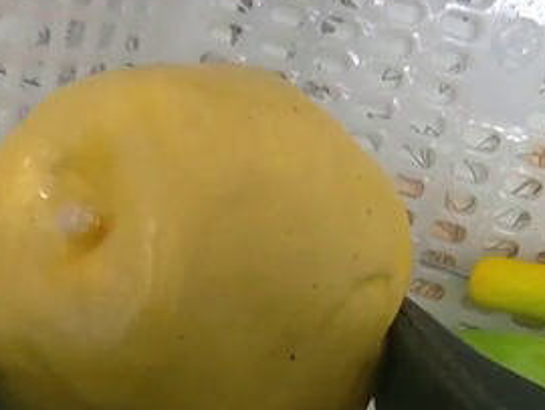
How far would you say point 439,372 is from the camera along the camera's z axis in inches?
4.12

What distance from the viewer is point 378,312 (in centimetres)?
12.2

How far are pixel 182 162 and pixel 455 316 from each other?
0.521ft

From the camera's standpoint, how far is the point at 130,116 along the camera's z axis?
4.38 inches

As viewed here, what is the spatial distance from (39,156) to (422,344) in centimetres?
6.1

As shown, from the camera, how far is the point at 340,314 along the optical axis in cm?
11.4

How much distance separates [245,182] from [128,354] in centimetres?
2.8

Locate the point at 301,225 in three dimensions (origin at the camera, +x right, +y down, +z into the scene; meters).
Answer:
(0.004, 0.003, 0.111)

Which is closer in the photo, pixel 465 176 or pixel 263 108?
pixel 263 108

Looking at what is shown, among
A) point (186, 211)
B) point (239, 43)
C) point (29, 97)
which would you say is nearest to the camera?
point (186, 211)

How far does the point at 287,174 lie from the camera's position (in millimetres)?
112

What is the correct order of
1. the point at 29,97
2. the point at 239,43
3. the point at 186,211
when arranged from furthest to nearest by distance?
the point at 239,43, the point at 29,97, the point at 186,211

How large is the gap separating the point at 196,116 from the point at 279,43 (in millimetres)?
127

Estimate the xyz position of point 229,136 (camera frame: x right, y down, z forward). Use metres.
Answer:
(-0.006, -0.010, 0.111)

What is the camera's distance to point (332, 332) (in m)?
0.114

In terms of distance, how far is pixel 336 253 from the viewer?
11.3 cm

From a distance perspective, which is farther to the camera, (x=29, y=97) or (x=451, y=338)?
(x=29, y=97)

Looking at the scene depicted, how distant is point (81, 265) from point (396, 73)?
14.8cm

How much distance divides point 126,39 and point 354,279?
0.407 ft

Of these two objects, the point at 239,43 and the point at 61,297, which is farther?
the point at 239,43

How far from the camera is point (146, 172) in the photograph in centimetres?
10.6

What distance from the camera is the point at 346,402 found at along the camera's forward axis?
0.121 meters

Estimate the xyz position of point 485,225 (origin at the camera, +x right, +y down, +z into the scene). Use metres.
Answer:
(0.062, 0.006, 0.239)
